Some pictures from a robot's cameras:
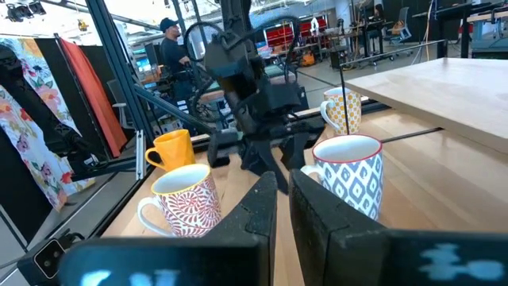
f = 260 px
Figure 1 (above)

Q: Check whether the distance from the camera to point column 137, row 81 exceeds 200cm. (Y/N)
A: N
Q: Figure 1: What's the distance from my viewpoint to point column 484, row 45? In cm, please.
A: 322.1cm
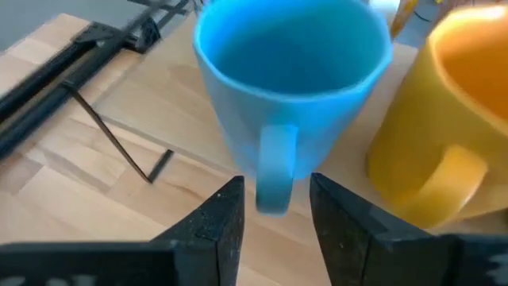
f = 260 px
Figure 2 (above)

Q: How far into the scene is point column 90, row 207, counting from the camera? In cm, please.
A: 31.8cm
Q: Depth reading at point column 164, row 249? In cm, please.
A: 3.5cm
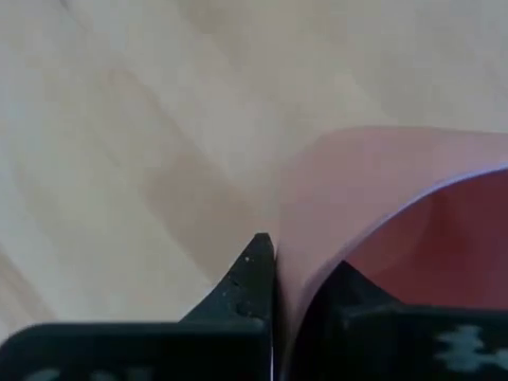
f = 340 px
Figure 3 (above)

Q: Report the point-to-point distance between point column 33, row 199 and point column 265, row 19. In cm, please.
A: 18.4cm
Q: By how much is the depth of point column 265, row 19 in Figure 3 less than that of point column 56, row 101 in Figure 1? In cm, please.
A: 287.0cm
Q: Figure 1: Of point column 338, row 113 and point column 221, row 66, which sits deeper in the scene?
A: point column 338, row 113
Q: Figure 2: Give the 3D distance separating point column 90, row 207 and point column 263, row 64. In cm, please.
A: 29.0cm
